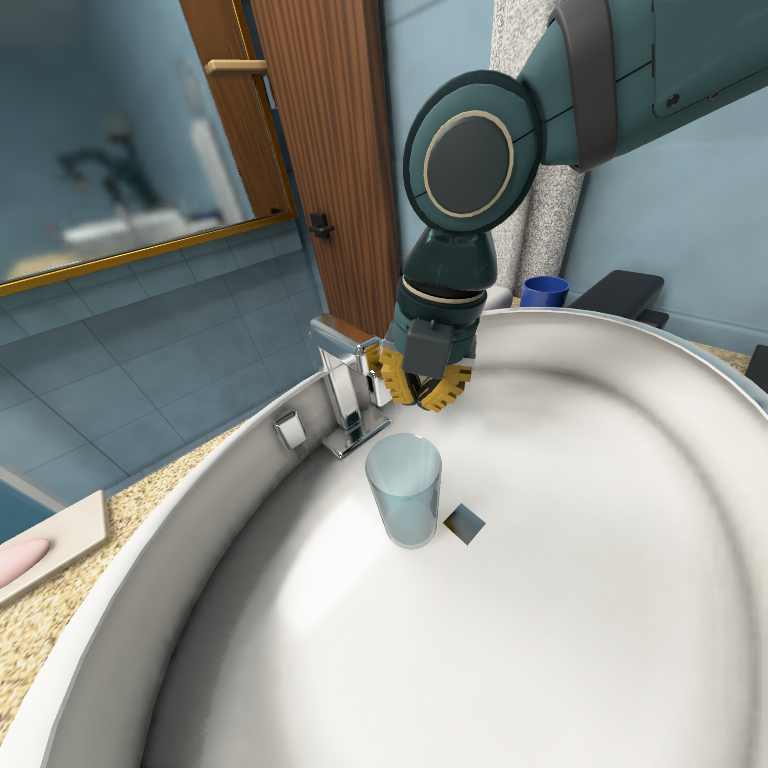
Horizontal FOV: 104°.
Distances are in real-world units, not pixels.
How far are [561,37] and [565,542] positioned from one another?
389mm

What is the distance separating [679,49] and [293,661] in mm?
458

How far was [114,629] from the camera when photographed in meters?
0.234

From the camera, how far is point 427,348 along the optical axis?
8.04 inches

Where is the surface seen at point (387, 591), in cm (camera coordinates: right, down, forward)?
(0.4, 21.2, 30.3)

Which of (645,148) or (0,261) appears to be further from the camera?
(0,261)

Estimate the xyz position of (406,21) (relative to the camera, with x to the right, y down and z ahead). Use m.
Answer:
(0.058, -0.936, 0.763)

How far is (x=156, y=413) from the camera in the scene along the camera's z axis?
62.70 inches

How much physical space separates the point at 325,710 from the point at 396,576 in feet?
0.371

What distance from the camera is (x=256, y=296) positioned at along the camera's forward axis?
1680 millimetres

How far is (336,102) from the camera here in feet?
3.147

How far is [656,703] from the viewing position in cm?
22.6

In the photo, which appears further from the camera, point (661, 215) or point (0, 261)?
point (0, 261)

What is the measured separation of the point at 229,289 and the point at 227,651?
1643mm

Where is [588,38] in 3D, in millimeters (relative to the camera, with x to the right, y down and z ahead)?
(82, -138, 118)

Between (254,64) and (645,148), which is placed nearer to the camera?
(645,148)

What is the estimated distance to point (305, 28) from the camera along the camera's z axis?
909 millimetres

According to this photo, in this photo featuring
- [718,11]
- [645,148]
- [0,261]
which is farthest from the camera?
[0,261]

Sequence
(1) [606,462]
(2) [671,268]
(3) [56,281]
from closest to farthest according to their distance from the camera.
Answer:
(1) [606,462] < (2) [671,268] < (3) [56,281]

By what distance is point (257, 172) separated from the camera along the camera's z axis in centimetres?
128.5

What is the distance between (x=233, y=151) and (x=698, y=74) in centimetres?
154.8

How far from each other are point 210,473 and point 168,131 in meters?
1.379

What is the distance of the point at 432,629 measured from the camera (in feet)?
0.903
